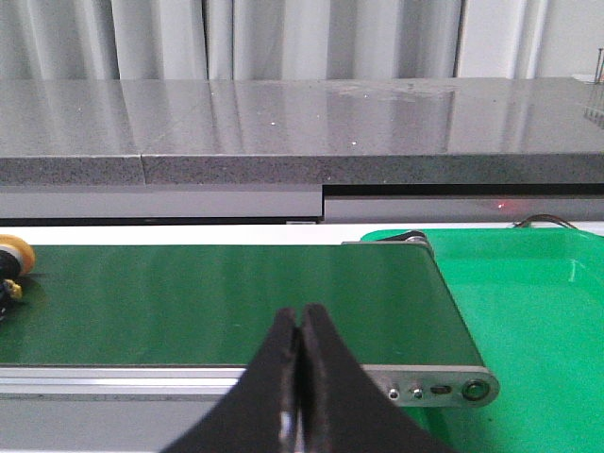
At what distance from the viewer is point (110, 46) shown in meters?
1.104

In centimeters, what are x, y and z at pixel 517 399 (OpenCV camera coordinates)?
(15.7, 13.2, 33.6)

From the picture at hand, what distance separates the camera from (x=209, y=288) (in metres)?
0.355

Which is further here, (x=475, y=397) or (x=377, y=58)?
(x=377, y=58)

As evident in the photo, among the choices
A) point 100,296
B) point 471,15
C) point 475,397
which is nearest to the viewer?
point 475,397

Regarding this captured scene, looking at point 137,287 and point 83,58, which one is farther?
point 83,58

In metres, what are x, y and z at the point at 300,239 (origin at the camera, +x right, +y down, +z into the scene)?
(0.002, 0.029, 0.576)

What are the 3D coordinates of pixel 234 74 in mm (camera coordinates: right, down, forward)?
(-152, -334, 1101)

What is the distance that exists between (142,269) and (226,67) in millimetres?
815

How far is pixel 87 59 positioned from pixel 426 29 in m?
0.803

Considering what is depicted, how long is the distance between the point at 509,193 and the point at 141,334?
0.487 meters

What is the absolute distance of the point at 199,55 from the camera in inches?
42.83

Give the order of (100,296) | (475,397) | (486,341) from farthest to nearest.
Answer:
(486,341) → (100,296) → (475,397)

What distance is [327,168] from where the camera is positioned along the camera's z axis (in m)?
0.575

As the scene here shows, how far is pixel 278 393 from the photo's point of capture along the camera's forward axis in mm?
75

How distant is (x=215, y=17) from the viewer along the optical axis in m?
1.046

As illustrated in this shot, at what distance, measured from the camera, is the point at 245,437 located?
63 mm

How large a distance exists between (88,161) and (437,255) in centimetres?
42.8

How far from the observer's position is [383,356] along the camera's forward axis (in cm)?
28.3

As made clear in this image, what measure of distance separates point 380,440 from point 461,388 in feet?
0.776

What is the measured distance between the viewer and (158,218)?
615 millimetres

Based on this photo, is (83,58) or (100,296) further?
(83,58)

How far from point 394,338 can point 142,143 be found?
1.494ft
